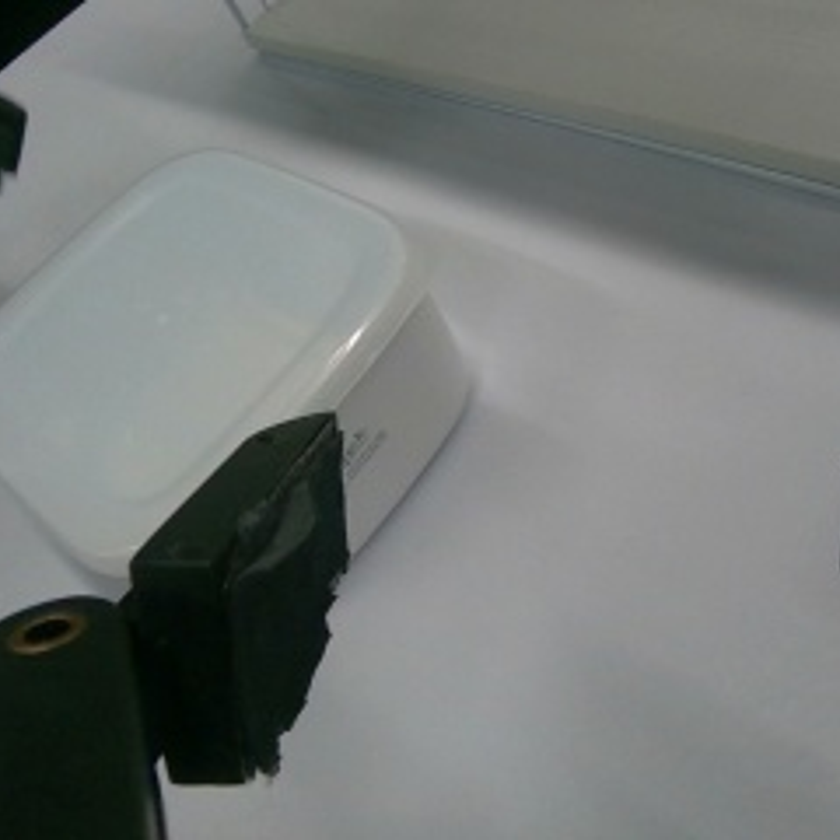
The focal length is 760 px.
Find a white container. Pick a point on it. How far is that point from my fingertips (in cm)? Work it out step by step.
Where the fingertips would meet: pixel (591, 463), depth ~ 11.2 cm
White container: pixel (229, 313), depth ~ 20.2 cm
Forward = object depth - fingertip depth = 20.2 - 11.2 = 9.0 cm
Right of the fingertips ~ -8.9 cm
Down from the fingertips ~ -3.5 cm
Straight-line distance = sqrt(forward**2 + right**2 + down**2) = sqrt(9.0**2 + (-8.9)**2 + (-3.5)**2) = 13.1 cm
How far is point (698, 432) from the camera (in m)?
0.219
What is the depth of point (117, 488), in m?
0.182
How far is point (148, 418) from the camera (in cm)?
19.2
